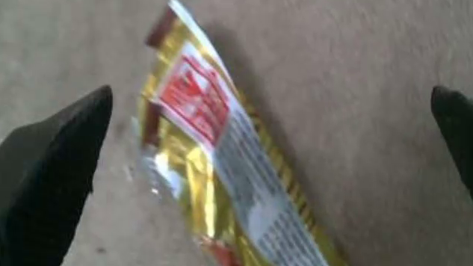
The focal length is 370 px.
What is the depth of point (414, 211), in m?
0.188
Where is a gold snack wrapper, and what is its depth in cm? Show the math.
Pixel: (239, 184)
Opposite edges: (188, 222), (286, 159)
Apparent span = √((286 - 188)² + (222 - 159)²) = 117 px
Actual span ≈ 5.3 cm
Distance from the camera = focal length · actual span / apparent span = 370 · 5.3 / 117 = 16.8 cm
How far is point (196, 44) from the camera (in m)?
0.186
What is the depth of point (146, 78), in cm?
20.9
